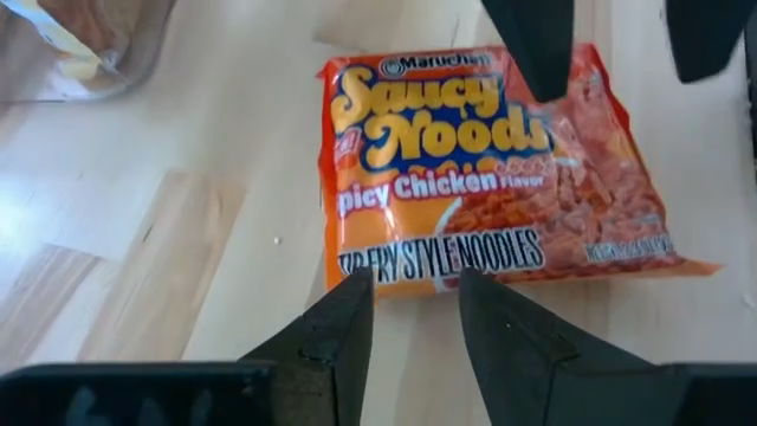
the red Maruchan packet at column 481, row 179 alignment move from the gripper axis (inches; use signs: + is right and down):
[1.0, -0.8]
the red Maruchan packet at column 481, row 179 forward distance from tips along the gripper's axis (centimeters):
4.1
